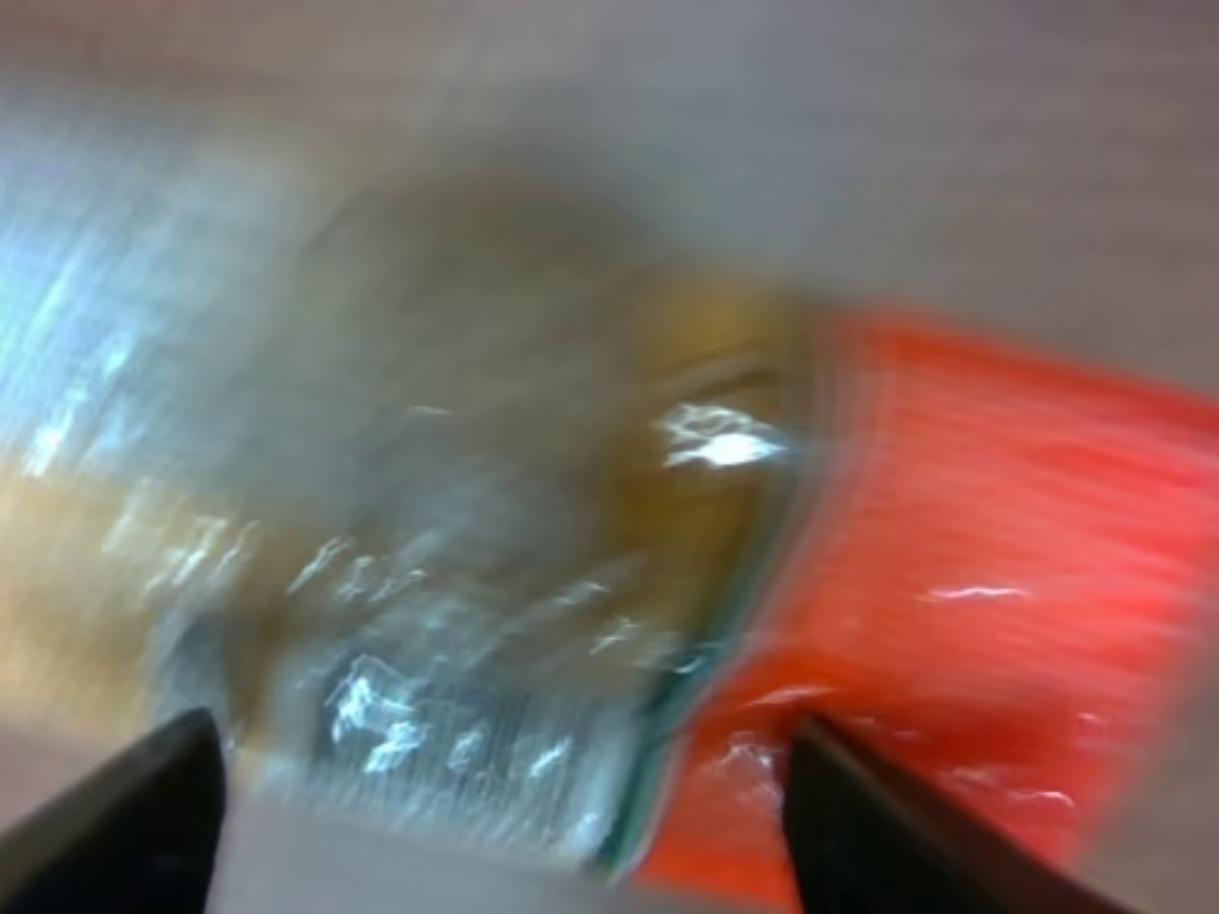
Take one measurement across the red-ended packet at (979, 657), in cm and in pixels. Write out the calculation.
True size: about 6.3 cm
Endpoints: (776, 582), (1159, 724)
Size in the image = sqrt((1159 - 776)^2 + (724 - 582)^2) = 408 px
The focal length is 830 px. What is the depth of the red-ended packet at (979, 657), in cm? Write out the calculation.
Distance from the camera = focal length * true size / size in the image = 830 * 6.3 / 408 = 12.8 cm
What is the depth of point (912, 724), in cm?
12.3
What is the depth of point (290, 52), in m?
0.113
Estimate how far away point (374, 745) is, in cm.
12.7
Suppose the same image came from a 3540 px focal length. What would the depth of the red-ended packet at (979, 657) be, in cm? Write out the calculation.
Distance from the camera = focal length * true size / size in the image = 3540 * 6.3 / 408 = 54.7 cm
